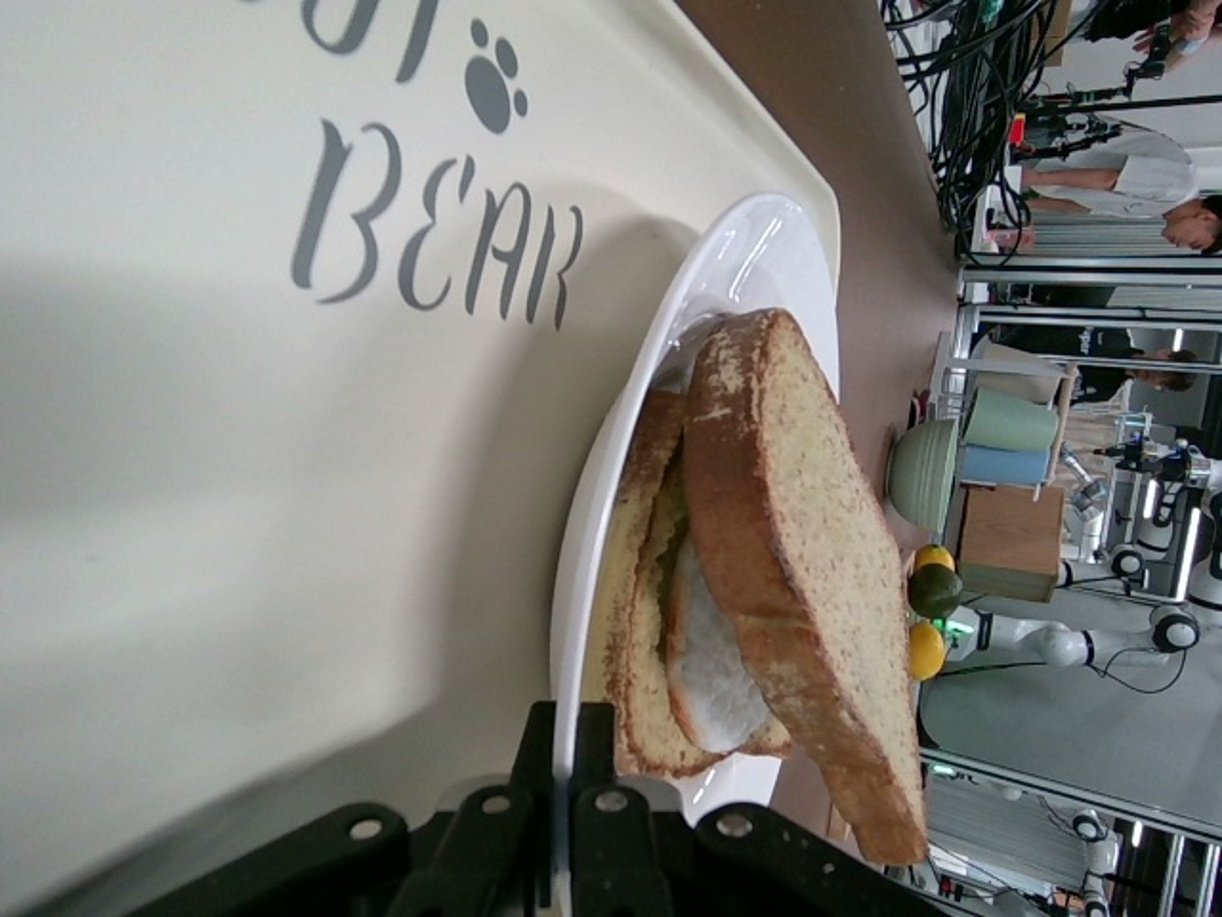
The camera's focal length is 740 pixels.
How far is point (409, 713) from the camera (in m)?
0.146
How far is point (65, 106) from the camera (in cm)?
8.2
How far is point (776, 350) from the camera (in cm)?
19.0
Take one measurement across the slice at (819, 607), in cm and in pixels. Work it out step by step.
Physical size ≈ 15.5 cm
Opposite edges: (708, 342), (923, 855)
Size in the image = √((923 − 708)² + (855 − 342)²) = 556 px
